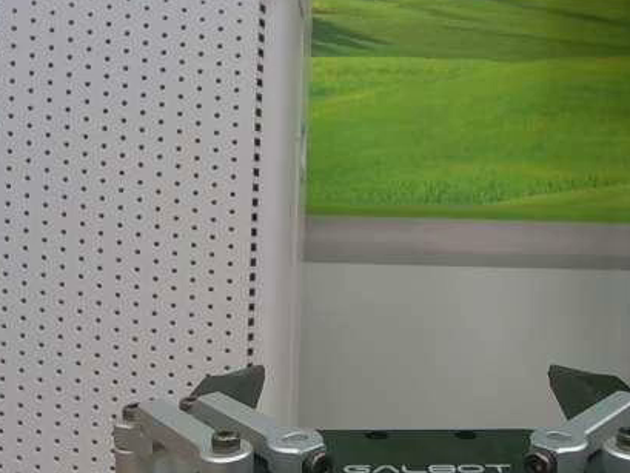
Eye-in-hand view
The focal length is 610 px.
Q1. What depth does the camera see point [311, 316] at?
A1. 1.079 m

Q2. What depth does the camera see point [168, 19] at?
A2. 0.574 m

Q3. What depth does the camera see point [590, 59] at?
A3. 1.035 m

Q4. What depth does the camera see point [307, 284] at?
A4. 1.072 m

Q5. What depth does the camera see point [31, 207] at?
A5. 0.578 m

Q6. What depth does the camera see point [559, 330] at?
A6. 1.048 m

